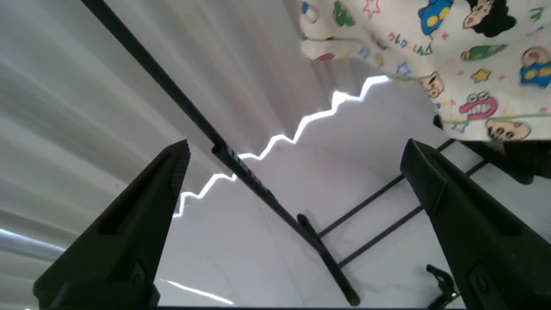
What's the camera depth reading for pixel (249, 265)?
approximately 115.7 cm
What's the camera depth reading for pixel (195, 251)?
approximately 128.1 cm
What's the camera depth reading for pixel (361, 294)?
approximately 93.1 cm
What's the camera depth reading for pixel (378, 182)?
approximately 114.3 cm
